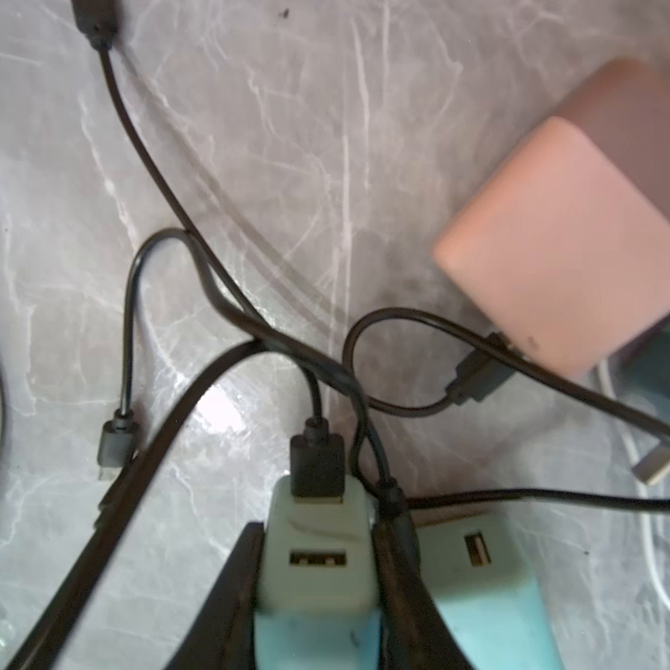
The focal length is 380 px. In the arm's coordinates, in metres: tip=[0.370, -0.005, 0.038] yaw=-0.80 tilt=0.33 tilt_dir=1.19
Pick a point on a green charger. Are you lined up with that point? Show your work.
Green charger: at (315, 585)
Spot straight below the gripper: (320, 541)
Offset right in the image ≈ 0.002 m
Offset up in the image ≈ 0.008 m (measured in the arm's xy plane; from this camera angle, the point appears below the landing spot)
Image right, in the arm's axes = (cos(yaw), sin(yaw)) = (cos(-0.80), sin(-0.80)) = (0.697, -0.717)
Image up, in the arm's axes = (-sin(yaw), cos(yaw)) = (0.717, 0.697)
Move = offset right * image right + offset up * image up = 0.002 * (0.697, -0.717) + 0.008 * (0.717, 0.697) = (0.007, 0.004) m
New position = tip + move = (0.370, -0.005) + (0.007, 0.004) = (0.377, -0.001) m
Distance to move = sqrt(0.007^2 + 0.004^2) = 0.008 m
Lined up (within 0.02 m)? 0.008 < 0.02, so yes
